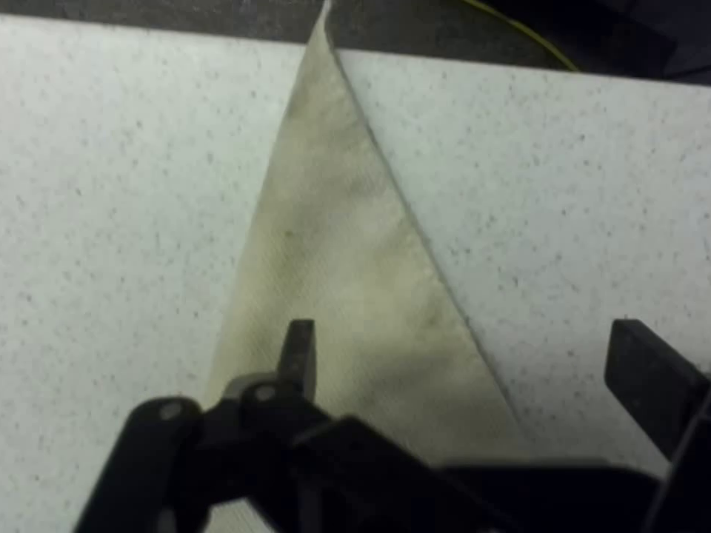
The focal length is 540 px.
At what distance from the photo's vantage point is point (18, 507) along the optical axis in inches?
9.24

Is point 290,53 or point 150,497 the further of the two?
point 290,53

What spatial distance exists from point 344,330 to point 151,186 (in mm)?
97

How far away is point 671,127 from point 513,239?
0.071 meters

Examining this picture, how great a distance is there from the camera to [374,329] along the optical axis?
0.219m

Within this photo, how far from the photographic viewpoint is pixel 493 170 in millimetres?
211

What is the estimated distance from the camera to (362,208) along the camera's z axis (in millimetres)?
215

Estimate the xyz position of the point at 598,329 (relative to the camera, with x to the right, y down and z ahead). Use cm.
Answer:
(9.6, 2.5, 21.5)

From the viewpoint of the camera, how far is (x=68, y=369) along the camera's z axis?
8.95 inches

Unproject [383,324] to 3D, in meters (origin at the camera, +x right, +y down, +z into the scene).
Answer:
(0.011, 0.023, 0.219)

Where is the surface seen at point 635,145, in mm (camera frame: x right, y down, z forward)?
(106, -46, 207)

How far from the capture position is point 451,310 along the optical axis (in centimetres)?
21.7

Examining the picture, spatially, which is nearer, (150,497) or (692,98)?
(150,497)

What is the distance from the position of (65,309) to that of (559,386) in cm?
20.4

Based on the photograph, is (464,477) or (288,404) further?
(288,404)

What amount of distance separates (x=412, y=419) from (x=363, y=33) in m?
0.987

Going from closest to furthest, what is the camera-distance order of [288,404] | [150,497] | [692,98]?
1. [150,497]
2. [288,404]
3. [692,98]

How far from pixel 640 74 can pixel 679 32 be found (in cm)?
11.0

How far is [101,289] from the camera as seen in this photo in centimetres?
22.3

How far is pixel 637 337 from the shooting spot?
143 mm

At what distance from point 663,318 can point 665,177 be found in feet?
0.180

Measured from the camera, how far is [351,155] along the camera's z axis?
0.213 m

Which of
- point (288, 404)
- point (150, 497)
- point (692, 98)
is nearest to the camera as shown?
point (150, 497)
